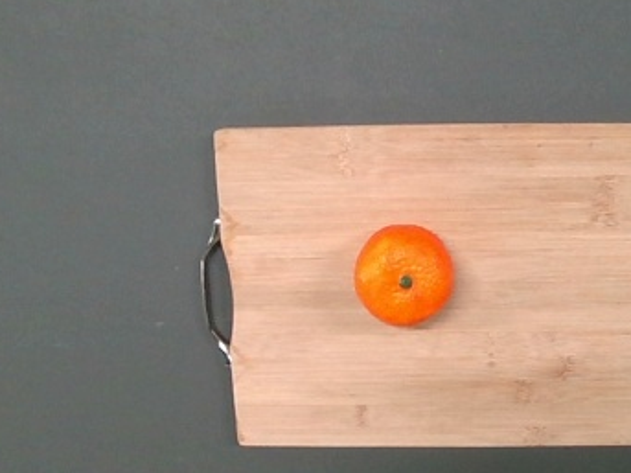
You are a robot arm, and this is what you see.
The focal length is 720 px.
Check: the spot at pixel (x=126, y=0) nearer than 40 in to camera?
Yes.
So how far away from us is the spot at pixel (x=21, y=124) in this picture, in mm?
From the lens, the spot at pixel (x=21, y=124) is about 552 mm away.
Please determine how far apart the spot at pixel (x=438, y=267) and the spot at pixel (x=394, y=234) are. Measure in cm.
Straight-line distance, the spot at pixel (x=438, y=267) to the spot at pixel (x=394, y=234): 3.7 cm.
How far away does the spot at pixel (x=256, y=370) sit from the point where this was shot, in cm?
The range from the camera to the spot at pixel (x=256, y=370) is 54.2 cm.
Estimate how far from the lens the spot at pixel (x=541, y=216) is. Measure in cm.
The distance between the lens and the spot at pixel (x=541, y=216) is 49.6 cm.
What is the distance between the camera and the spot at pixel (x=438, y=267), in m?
In this image, the depth of the spot at pixel (x=438, y=267) is roughly 0.463 m.
